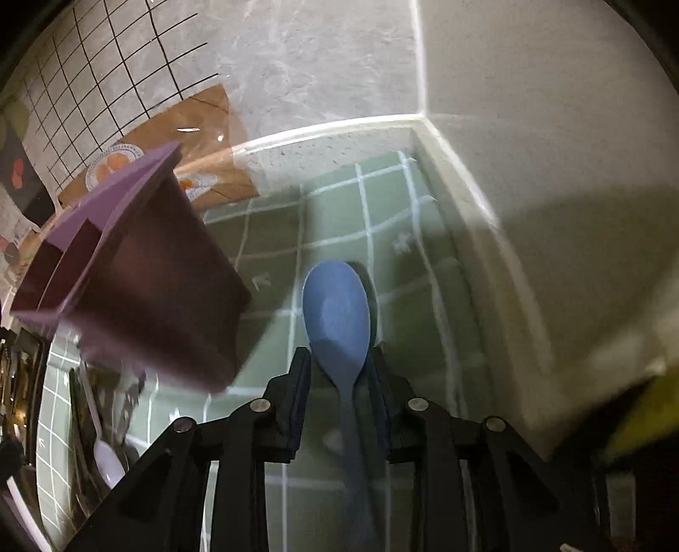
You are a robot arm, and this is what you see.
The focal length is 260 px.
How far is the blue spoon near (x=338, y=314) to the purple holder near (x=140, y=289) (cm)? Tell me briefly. Estimated: 9.1cm.
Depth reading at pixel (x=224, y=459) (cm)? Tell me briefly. I'd say 5.1cm.
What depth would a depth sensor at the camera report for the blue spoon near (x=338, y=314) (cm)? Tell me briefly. It's roughly 13.0cm from the lens.
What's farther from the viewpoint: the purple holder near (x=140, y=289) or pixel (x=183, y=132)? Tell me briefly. Pixel (x=183, y=132) is deeper.
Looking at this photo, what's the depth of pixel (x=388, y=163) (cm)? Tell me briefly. Somewhere near 17.8cm.
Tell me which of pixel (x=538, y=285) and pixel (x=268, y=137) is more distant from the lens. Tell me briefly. Pixel (x=268, y=137), it's more distant.
